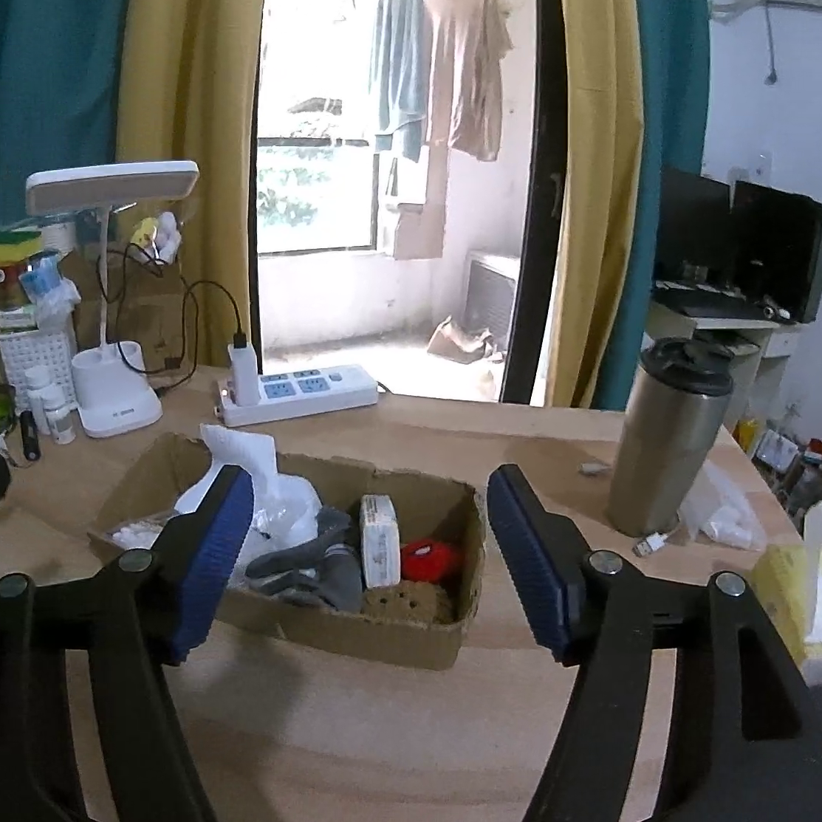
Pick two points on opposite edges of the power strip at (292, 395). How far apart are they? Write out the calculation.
Physical size ≈ 19.0 cm
Edge pixels: (217, 404), (377, 385)
Size in pixels = √((377 - 217)² + (404 - 385)²) = 161 px
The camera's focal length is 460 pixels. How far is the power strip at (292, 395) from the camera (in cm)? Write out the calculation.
Depth = focal length × physical size / size in pixels = 460 × 19.0 / 161 = 54.3 cm
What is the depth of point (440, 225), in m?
2.52
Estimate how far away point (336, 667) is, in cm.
23.9
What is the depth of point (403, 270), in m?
2.60
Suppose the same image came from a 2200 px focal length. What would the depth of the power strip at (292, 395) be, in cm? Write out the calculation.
Depth = focal length × physical size / size in pixels = 2200 × 19.0 / 161 = 259.6 cm
